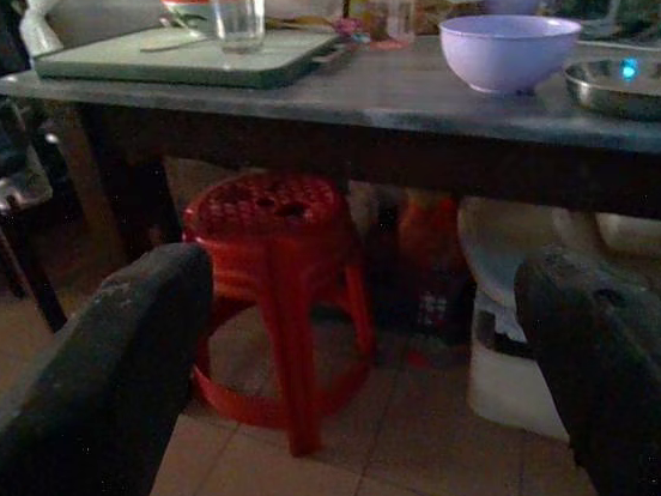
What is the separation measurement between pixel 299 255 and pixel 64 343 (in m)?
0.668

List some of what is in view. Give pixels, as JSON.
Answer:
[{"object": "drinking glass", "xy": [236, 4]}]

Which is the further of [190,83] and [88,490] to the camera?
[190,83]

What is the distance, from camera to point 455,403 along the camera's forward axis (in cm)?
100.2

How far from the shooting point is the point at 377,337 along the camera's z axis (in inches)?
45.20

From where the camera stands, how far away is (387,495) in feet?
2.851

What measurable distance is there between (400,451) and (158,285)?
951 mm

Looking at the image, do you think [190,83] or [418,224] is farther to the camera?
[418,224]

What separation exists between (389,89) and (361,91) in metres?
0.031

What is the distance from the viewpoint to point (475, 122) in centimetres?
43.4

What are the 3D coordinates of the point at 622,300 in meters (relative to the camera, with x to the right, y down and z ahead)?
(0.044, 0.008, 0.073)

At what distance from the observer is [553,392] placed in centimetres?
8.7

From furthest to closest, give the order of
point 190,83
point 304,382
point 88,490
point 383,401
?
point 383,401, point 304,382, point 190,83, point 88,490

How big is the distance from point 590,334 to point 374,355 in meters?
1.008

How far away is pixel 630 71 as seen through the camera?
1.576 feet

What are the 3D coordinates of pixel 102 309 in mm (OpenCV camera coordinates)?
(-32, 9, 68)

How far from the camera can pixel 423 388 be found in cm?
103.3

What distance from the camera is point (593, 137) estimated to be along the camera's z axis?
403 millimetres
